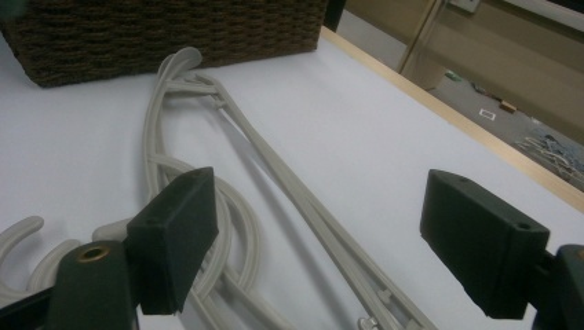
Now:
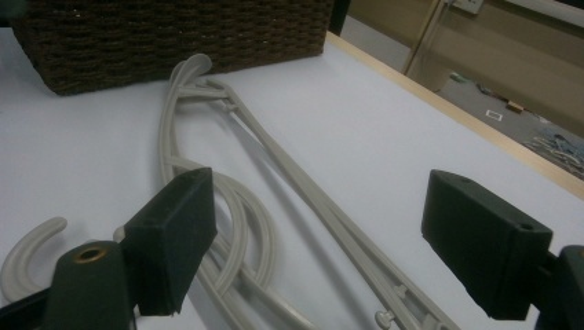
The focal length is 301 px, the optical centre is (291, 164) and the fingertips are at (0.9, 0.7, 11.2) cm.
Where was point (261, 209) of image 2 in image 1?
[246, 209]
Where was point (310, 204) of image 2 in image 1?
[297, 205]
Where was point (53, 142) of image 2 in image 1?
[32, 136]
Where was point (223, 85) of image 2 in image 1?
[213, 81]
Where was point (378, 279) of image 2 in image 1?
[361, 284]
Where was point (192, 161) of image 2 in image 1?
[177, 159]
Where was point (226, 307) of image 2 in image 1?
[206, 312]
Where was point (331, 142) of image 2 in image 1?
[321, 141]
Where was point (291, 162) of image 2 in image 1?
[279, 162]
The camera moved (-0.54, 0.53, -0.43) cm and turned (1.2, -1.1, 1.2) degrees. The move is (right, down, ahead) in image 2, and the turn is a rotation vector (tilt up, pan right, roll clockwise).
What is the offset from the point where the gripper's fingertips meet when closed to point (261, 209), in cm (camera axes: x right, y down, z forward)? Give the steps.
In image 1: (246, 209)
Lens distortion: small
Corrected for the turn = (246, 209) rotated by (-1.2, 1.1, -1.2) degrees = (253, 216)
Disparity in x = 253 - 261 = -8 px, too small to triangulate
Depth by eye ≈ 23.6 cm
Right of the camera = (x - centre x) · depth / focal length = (261 - 291) · 23.6 / 301 = -2.4 cm
Down from the camera = (y - centre y) · depth / focal length = (209 - 164) · 23.6 / 301 = 3.5 cm
Offset = (right, down, depth) - fingertips = (-2.4, 3.5, 23.6) - (0.9, 0.7, 11.2) = (-3.3, 2.8, 12.4) cm
Between the fingers? no
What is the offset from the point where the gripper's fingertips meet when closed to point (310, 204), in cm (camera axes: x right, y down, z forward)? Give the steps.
In image 1: (297, 205)
Lens distortion: small
Corrected for the turn = (297, 205) rotated by (-1.2, 1.1, -1.2) degrees = (304, 211)
Disparity in y = 211 - 204 = 7 px, too small to triangulate
Depth by eye ≈ 25.6 cm
Right of the camera = (x - centre x) · depth / focal length = (310 - 291) · 25.6 / 301 = 1.6 cm
Down from the camera = (y - centre y) · depth / focal length = (204 - 164) · 25.6 / 301 = 3.4 cm
Offset = (right, down, depth) - fingertips = (1.6, 3.4, 25.6) - (0.9, 0.7, 11.2) = (0.7, 2.7, 14.4) cm
Between the fingers? no
